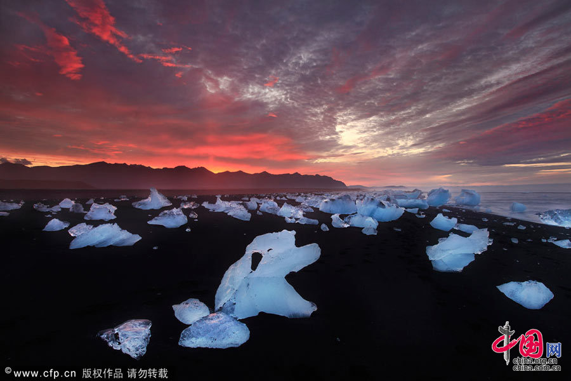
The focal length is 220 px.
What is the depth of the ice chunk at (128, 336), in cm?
147.7
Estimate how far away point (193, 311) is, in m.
1.863
